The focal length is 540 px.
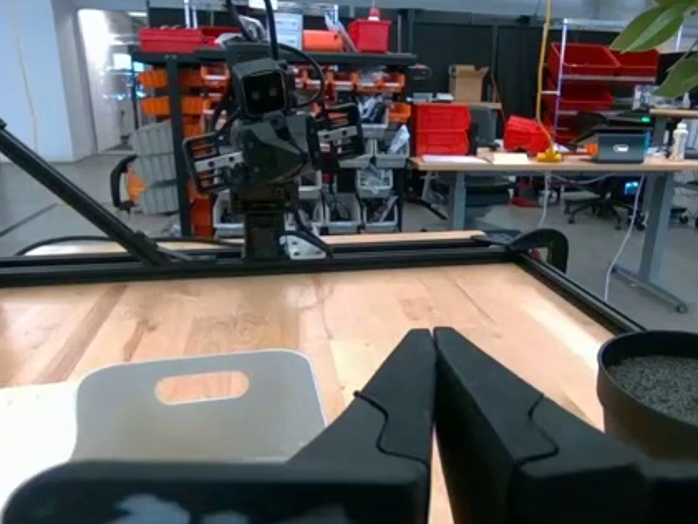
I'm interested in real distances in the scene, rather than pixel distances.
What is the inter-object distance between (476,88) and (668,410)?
3.89 metres

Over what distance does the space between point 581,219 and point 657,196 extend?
4.279ft

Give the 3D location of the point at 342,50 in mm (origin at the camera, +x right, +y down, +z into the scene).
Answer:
(-24, -841, 2122)

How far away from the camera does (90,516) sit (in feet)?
0.12

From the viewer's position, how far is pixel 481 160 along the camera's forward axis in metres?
2.28

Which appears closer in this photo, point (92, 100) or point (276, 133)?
point (276, 133)

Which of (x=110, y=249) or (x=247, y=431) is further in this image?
(x=110, y=249)

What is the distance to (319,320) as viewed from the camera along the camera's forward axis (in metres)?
0.57

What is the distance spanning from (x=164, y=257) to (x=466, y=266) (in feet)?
1.30

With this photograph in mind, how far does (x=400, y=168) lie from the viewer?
7.201 feet

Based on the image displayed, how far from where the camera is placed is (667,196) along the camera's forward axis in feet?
8.25

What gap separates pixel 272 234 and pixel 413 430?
2.158 ft

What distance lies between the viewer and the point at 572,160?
7.651ft

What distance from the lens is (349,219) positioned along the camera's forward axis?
2.31 meters

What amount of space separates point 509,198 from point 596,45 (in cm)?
140.1

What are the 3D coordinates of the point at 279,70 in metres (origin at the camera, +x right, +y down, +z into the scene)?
(-0.069, -0.193, 0.540)

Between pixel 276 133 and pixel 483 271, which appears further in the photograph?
pixel 483 271

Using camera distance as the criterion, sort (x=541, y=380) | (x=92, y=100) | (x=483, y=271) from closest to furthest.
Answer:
(x=541, y=380) < (x=483, y=271) < (x=92, y=100)

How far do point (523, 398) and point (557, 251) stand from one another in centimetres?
74.0

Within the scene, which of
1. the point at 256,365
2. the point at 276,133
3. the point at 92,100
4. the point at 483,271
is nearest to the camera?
the point at 256,365

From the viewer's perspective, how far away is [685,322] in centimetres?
226.3

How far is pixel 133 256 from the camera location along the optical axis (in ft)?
2.30

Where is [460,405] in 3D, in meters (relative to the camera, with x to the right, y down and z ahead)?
(0.016, 0.021, 0.078)
